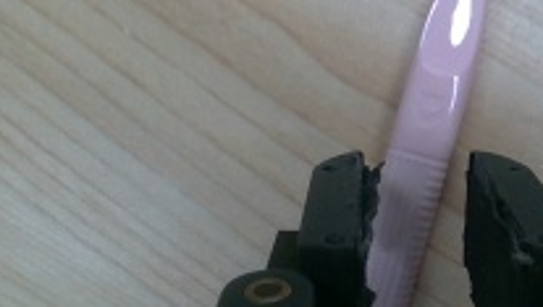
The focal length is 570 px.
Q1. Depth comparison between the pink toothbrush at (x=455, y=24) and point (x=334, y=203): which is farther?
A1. The pink toothbrush at (x=455, y=24)

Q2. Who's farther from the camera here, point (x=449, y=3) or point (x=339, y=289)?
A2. Point (x=449, y=3)

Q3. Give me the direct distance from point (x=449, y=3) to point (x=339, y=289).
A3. Approximately 2.7 inches

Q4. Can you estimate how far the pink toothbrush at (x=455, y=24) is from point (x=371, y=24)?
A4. Approximately 0.7 inches

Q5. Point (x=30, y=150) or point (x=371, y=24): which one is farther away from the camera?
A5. Point (x=30, y=150)

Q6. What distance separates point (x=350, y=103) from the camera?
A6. Approximately 4.8 inches

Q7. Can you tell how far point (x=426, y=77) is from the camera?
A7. Approximately 4.5 inches

